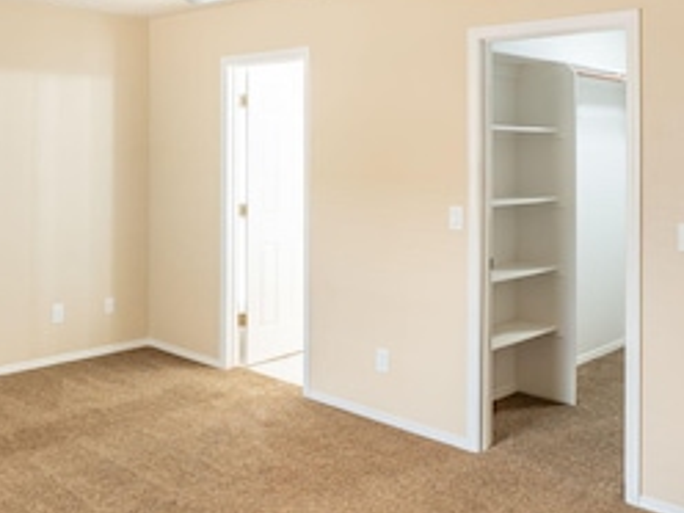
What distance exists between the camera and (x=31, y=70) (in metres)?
5.27

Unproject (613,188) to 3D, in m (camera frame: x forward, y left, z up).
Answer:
(6.15, -1.96, 0.53)

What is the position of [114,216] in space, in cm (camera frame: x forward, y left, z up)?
(593, 171, 31)

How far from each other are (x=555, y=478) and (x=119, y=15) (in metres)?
4.15

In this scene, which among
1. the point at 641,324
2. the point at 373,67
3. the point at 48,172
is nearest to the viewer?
the point at 641,324

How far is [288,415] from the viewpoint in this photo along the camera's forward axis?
4833 millimetres

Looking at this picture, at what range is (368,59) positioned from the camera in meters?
4.58

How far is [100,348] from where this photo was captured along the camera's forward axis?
5.96m

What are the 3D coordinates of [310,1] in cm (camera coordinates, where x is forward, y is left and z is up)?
(477, 20, 156)

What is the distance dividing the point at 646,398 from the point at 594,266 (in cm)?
231

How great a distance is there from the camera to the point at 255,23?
16.9ft

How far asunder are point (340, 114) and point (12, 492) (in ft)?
8.59

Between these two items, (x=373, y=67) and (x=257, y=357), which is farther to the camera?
(x=257, y=357)

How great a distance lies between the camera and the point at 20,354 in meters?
5.49

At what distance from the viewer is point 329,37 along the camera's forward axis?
4.74 metres

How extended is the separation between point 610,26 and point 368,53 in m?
1.39

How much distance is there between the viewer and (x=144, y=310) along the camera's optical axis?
6.26m

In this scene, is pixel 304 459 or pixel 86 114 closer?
pixel 304 459

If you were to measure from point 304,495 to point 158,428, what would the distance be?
111cm

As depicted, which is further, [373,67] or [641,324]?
[373,67]

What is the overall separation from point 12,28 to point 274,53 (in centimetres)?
180

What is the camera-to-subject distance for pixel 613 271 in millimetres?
6238

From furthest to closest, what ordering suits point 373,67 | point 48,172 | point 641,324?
point 48,172, point 373,67, point 641,324
